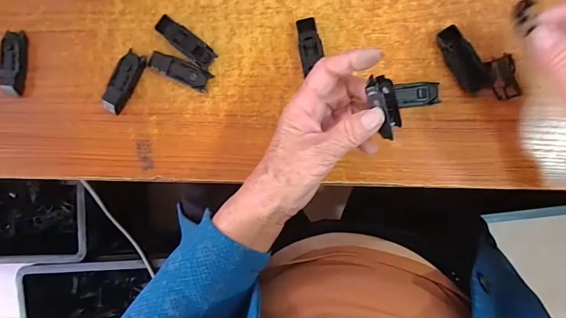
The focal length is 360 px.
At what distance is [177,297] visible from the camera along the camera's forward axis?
0.291 m

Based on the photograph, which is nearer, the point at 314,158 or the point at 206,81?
the point at 314,158

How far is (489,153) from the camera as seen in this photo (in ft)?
1.101

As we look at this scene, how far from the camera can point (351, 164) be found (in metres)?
0.362

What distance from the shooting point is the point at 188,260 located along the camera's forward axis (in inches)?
11.54

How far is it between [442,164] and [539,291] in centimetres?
64.1

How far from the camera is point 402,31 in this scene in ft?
1.136

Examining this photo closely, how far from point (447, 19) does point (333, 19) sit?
0.350 feet

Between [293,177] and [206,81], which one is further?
[206,81]

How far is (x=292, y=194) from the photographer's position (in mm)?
271

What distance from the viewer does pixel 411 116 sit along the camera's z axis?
0.347m

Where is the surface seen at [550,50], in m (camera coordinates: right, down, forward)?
(0.182, -0.074, 0.247)

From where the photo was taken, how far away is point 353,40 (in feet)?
1.154

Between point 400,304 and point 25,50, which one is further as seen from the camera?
point 25,50

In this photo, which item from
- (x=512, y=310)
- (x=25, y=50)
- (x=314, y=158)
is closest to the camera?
(x=314, y=158)

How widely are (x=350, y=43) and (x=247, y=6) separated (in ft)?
0.360

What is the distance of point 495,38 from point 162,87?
327 mm

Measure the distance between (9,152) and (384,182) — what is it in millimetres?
403

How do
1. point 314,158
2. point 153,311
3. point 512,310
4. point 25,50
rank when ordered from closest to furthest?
point 314,158 < point 153,311 < point 512,310 < point 25,50

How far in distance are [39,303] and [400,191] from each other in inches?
29.47

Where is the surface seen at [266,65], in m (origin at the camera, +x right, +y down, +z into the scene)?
(-0.016, -0.094, 0.359)

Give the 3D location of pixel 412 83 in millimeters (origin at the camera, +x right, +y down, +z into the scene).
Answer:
(121, -71, 336)

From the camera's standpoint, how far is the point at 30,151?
386 millimetres
